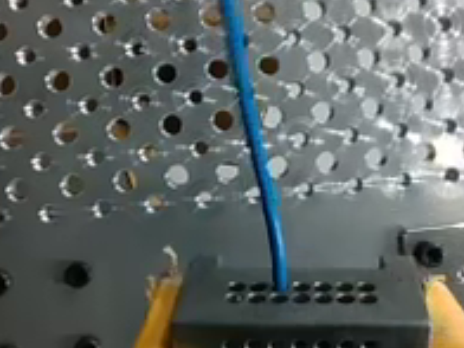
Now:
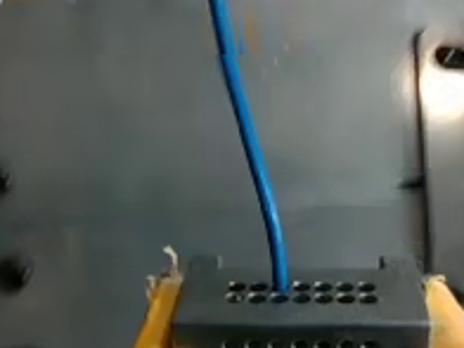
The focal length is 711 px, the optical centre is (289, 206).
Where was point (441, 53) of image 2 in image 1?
[419, 248]
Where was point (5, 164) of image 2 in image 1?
[89, 332]
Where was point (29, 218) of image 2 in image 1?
out of view
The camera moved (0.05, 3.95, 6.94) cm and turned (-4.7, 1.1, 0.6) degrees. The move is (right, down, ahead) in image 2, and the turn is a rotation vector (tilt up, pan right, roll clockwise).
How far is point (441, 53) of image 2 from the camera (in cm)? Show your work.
In image 1: (419, 248)
Lens distortion: small
Without the rotation = (419, 248) rotated by (4.7, -1.1, -0.6) degrees = (405, 188)
Disparity in y = 188 - 53 = 135 px
Pixels from centre = 188 - 206 = -18 px
Depth = (focal length * move down - pixels from centre * move ahead) / disparity = (711 * 3.95 - (-18) * 6.94) / 135 = (2808.45 - (-124.92)) / 135 = 2933.37 / 135 = 21.7 cm
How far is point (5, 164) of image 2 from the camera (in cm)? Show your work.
In image 1: (89, 332)
Lens distortion: small
Without the rotation = (89, 332) rotated by (4.7, -1.1, -0.6) degrees = (78, 275)
Disparity in y = 275 - 164 = 111 px
Pixels from centre = 275 - 206 = 69 px
Depth = (focal length * move down - pixels from centre * move ahead) / disparity = (711 * 3.95 - 69 * 6.94) / 111 = (2808.45 - 478.86) / 111 = 2329.59 / 111 = 21.0 cm
